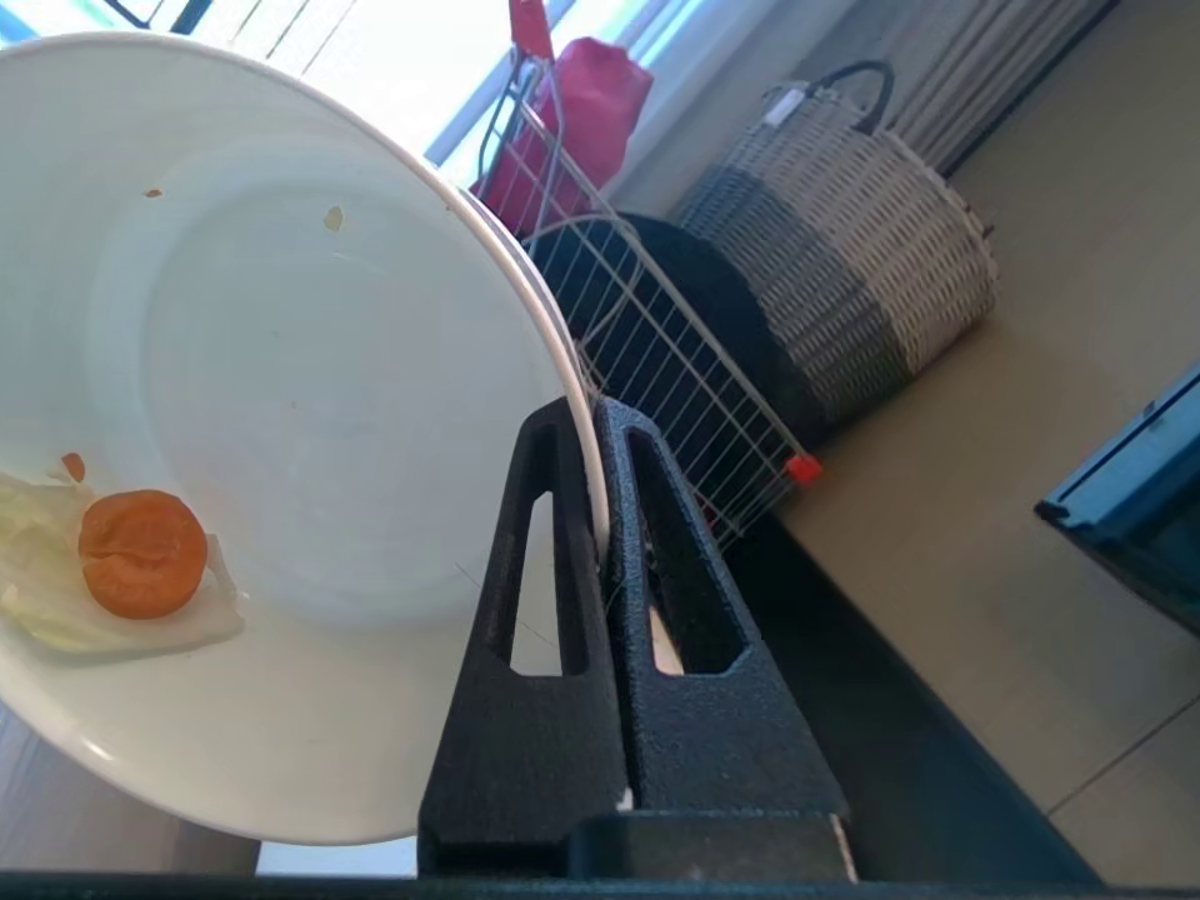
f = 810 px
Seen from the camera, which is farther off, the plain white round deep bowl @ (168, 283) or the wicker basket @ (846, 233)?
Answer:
wicker basket
